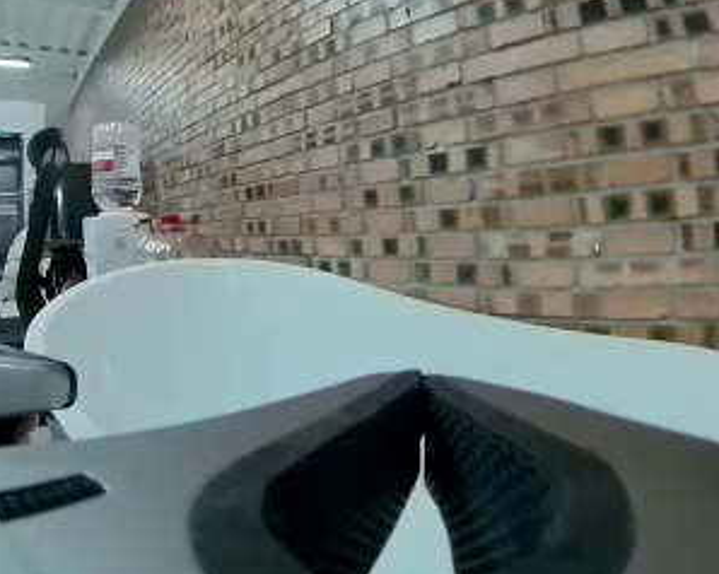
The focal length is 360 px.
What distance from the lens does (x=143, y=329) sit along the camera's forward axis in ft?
2.592

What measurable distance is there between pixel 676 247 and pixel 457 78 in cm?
52.7

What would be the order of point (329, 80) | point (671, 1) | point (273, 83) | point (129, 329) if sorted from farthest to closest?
1. point (273, 83)
2. point (329, 80)
3. point (129, 329)
4. point (671, 1)

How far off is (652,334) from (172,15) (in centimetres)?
232.1

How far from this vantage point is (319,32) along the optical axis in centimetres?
84.8

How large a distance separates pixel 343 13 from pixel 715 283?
1.026 meters

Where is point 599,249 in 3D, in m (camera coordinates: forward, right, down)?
(0.549, 0.414, -0.048)

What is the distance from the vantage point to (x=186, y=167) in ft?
4.990

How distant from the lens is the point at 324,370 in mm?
963

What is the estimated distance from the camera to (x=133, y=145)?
1.671 meters

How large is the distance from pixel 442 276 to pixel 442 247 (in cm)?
6.4

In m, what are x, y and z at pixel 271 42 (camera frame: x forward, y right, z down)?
(0.989, -0.310, -0.760)

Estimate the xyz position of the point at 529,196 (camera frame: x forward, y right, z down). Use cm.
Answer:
(60.8, 31.3, -15.8)

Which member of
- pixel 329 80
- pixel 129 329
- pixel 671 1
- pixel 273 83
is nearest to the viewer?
pixel 671 1

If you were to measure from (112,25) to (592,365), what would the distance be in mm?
3920

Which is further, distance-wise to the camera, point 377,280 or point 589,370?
point 377,280

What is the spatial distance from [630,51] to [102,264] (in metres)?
2.056

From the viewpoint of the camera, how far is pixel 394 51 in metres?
0.711

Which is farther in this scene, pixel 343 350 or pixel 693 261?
pixel 343 350

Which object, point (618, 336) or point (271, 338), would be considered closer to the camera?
point (618, 336)

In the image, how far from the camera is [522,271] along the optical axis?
65.6cm

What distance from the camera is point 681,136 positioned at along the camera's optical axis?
40.6 centimetres

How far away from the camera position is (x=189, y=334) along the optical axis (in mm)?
856
